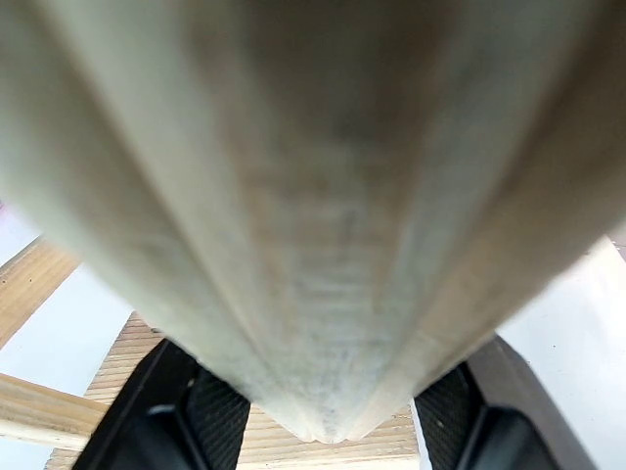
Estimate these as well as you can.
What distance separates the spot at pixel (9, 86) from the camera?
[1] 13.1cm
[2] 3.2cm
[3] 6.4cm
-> [2]
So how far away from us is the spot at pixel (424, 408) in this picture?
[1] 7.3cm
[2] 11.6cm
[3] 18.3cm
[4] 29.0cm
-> [1]
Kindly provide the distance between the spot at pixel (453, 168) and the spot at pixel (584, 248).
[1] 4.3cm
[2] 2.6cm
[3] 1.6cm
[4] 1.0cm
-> [2]
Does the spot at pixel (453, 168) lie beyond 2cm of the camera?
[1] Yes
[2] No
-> [1]
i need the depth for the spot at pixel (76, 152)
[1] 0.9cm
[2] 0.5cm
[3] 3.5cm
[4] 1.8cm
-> [3]
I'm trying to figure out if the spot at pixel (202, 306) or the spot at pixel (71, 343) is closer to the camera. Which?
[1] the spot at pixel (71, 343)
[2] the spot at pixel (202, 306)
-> [2]
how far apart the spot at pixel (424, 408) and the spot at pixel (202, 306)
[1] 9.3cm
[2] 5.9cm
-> [2]
